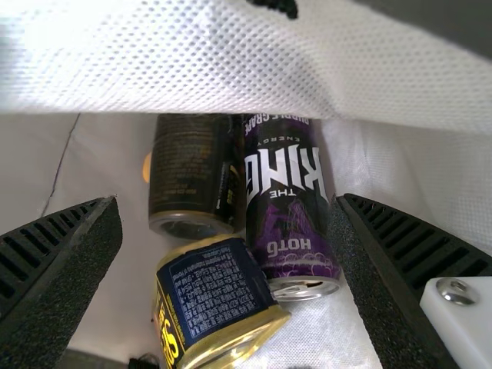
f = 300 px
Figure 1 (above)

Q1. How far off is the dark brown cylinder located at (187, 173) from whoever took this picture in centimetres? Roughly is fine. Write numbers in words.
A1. twenty-one centimetres

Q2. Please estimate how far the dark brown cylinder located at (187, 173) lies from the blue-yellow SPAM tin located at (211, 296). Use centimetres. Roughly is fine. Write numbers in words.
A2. nine centimetres

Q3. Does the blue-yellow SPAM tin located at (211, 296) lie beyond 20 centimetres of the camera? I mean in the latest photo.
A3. no

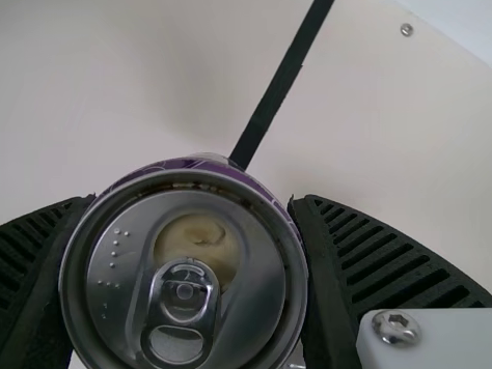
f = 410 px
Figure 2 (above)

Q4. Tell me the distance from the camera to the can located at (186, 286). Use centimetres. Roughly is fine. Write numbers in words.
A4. nine centimetres

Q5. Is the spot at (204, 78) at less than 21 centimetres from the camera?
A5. no

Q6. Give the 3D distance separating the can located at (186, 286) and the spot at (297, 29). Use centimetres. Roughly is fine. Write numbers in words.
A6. thirty-five centimetres

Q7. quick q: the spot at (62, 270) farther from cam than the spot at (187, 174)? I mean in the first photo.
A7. no

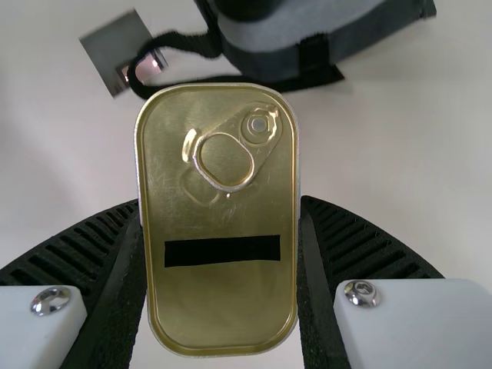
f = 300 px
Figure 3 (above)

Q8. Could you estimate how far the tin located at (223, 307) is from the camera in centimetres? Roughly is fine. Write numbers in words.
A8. ten centimetres

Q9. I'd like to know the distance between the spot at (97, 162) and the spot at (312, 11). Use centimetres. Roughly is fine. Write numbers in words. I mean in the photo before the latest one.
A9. twenty-five centimetres

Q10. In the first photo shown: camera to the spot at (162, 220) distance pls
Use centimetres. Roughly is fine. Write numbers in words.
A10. twenty-one centimetres

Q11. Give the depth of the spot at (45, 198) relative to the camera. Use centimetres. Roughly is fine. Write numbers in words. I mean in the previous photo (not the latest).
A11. thirty-two centimetres

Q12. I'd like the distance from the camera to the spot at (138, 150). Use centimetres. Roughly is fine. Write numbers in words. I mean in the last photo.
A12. ten centimetres

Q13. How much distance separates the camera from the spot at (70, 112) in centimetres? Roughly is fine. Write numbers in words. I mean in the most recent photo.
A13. twenty-seven centimetres

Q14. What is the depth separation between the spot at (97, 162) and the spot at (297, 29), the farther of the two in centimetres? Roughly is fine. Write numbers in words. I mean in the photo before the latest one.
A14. five centimetres

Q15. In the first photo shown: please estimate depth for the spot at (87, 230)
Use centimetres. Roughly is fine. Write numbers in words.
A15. nine centimetres

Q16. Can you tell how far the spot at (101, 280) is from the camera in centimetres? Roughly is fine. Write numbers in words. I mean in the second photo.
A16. nine centimetres

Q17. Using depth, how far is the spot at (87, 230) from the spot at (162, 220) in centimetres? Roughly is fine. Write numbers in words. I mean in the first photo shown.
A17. twelve centimetres

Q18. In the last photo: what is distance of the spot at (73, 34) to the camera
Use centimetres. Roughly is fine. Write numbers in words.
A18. twenty-eight centimetres

